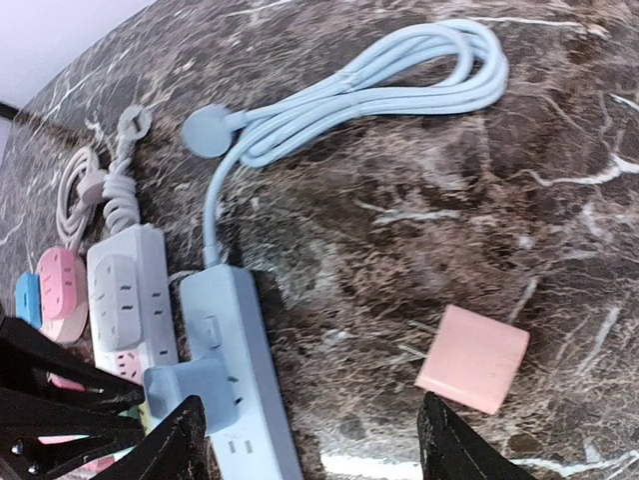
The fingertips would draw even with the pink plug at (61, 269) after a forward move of 0.15 m.
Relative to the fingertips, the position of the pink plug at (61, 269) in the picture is higher.
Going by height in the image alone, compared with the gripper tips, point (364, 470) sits lower.
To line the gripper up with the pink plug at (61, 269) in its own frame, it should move 0.22 m to the left and 0.04 m down.
